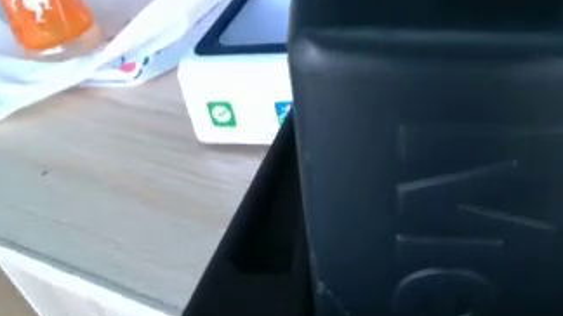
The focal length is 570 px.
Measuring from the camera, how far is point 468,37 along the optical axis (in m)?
0.05

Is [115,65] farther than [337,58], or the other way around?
[115,65]

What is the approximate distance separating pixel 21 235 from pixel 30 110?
0.16 metres

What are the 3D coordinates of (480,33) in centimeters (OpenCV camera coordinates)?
(1.8, -1.1, 4.8)

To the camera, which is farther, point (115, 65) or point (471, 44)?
point (115, 65)

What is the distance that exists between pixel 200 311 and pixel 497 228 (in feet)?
0.13

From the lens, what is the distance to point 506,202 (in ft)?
0.19

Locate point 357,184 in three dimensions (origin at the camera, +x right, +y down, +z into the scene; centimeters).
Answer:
(0.8, 0.3, 6.0)

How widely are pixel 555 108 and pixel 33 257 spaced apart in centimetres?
34.9

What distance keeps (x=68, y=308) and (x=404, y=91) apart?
1.157ft

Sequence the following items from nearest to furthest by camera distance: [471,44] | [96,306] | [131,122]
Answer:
[471,44] < [96,306] < [131,122]

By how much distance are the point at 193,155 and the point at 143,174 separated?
3.3 cm

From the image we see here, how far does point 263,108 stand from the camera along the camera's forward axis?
0.34 meters

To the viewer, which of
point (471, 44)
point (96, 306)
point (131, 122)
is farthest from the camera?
point (131, 122)

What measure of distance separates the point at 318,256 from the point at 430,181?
1.8 centimetres

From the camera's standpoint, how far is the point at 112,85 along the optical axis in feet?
1.59

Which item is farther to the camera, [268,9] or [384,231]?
[268,9]

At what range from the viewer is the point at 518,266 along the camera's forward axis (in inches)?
2.48

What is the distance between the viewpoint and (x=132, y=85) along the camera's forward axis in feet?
1.58

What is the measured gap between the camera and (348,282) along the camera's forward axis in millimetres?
69

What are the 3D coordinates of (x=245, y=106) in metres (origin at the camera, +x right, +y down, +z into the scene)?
(-0.019, -0.030, 0.340)

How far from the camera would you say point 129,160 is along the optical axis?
399 millimetres

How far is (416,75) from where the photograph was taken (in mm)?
50
